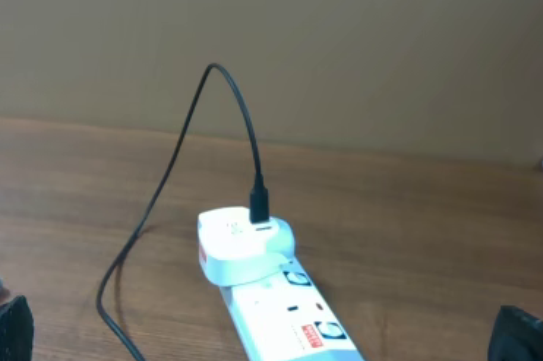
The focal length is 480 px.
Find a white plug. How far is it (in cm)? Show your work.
Pixel: (245, 250)
Opposite edges: (199, 250), (292, 239)
Apparent size = sqrt((292 - 199)^2 + (250 - 239)^2) = 94 px
Actual size ≈ 6.9 cm
Depth = focal length * actual size / apparent size = 480 * 6.9 / 94 = 35.2 cm
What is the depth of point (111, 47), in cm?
62.3
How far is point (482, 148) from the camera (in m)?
0.63
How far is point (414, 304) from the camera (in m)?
0.38
